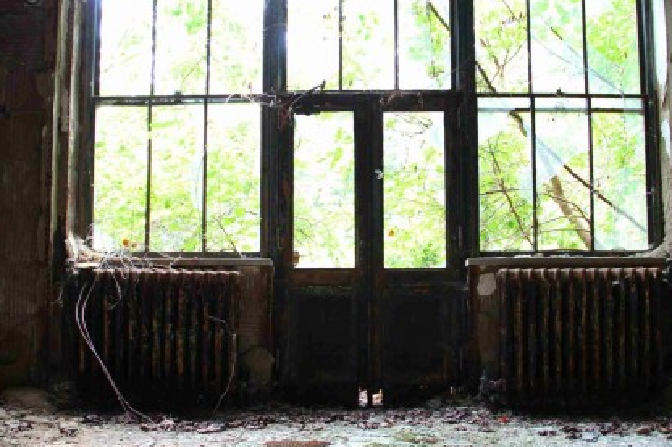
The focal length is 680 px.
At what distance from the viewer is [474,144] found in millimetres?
3582

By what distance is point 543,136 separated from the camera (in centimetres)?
358

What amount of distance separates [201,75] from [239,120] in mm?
323

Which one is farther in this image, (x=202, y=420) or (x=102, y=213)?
(x=102, y=213)

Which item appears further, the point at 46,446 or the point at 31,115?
the point at 31,115

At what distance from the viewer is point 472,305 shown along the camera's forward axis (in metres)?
3.45

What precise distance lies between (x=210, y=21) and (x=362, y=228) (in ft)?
4.52

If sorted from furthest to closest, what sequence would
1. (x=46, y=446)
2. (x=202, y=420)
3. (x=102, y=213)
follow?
(x=102, y=213) → (x=202, y=420) → (x=46, y=446)

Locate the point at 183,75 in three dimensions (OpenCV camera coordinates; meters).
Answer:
(-0.81, -0.79, 3.70)

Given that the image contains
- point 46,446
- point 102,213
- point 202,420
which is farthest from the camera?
point 102,213

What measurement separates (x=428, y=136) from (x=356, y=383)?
1340 millimetres

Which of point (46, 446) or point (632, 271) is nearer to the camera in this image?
point (46, 446)

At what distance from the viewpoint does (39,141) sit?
3492 millimetres

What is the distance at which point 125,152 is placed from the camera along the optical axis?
12.1ft

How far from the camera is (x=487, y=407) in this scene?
3263 millimetres

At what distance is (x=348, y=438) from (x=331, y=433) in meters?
0.12

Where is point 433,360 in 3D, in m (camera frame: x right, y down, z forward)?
(0.50, 0.70, 3.46)

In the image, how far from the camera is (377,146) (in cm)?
359

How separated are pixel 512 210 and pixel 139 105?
2060mm

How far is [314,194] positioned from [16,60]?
1.65 metres

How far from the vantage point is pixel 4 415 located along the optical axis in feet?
9.90

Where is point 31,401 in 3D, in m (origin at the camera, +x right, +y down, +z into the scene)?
(-1.42, 0.83, 3.21)

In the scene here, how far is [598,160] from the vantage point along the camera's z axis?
11.7 ft
